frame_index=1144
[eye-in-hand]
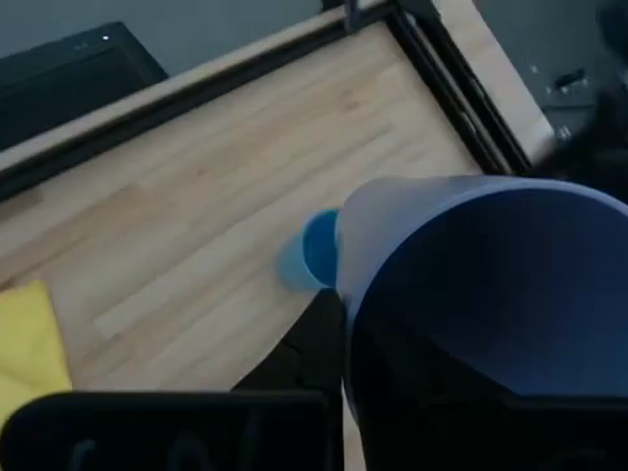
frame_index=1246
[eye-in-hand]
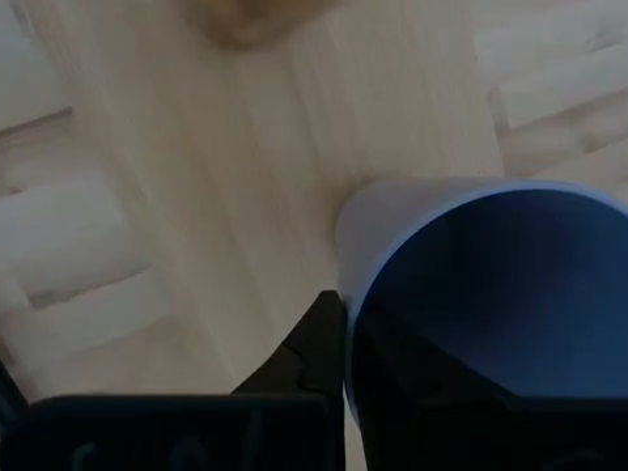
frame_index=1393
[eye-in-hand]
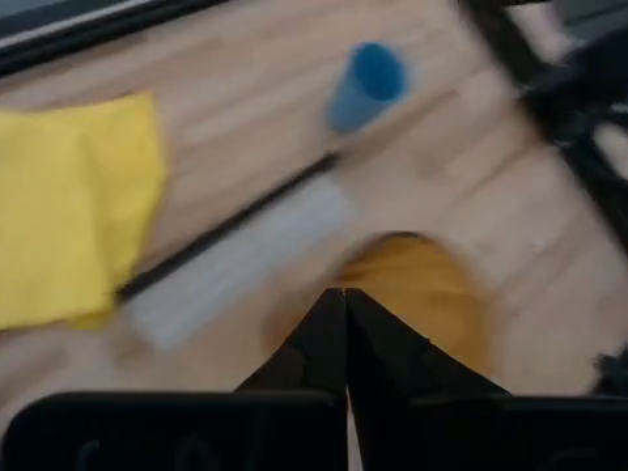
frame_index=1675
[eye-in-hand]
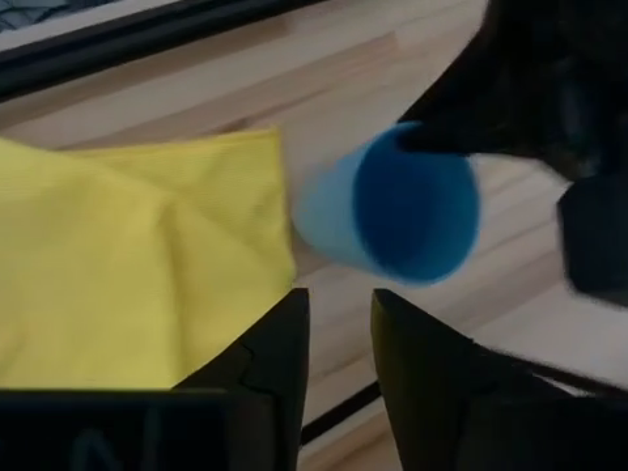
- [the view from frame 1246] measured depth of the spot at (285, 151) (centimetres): 21.3
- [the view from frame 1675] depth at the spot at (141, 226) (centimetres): 25.4
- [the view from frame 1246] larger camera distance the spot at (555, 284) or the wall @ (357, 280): spot at (555, 284)
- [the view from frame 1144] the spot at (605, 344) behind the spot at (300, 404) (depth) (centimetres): 7.9
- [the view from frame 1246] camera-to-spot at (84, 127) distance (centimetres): 19.0
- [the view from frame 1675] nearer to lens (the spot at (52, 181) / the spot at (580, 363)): spot at (52, 181)
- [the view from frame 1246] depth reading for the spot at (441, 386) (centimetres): 6.0
